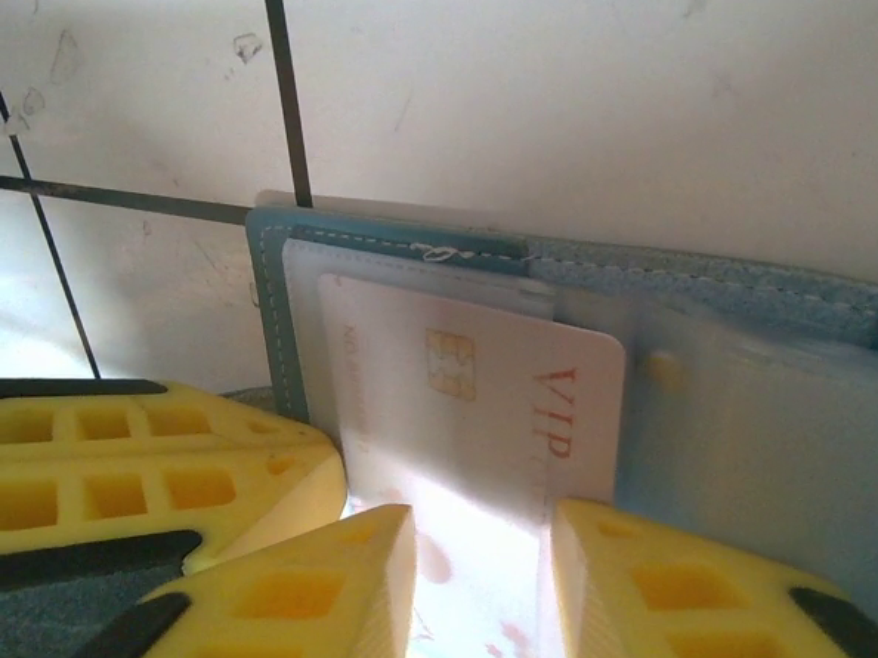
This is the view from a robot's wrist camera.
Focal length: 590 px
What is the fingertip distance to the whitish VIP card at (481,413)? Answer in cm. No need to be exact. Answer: 2 cm
